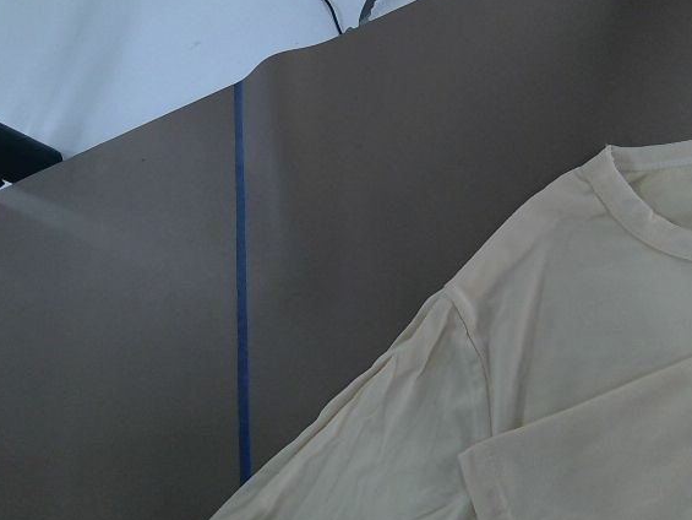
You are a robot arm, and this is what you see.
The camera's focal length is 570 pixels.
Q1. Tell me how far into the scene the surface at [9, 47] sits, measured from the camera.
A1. 41.0 in

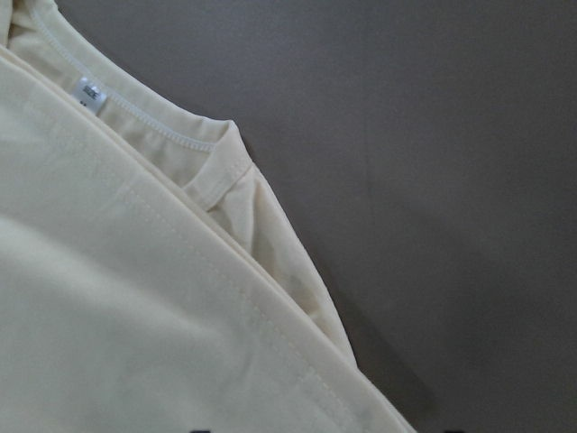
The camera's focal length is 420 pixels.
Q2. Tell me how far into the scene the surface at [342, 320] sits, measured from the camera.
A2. 7.0 in

